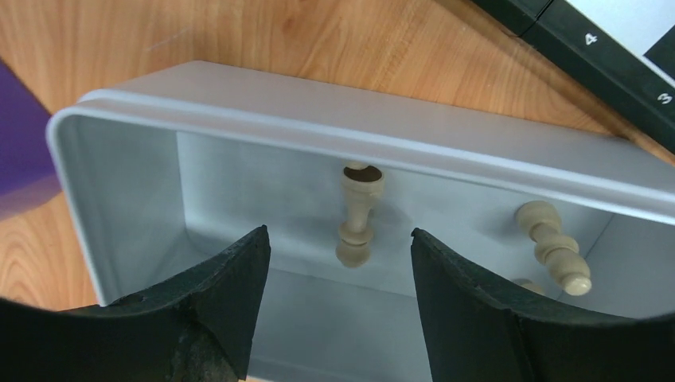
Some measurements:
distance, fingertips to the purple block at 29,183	0.13m.
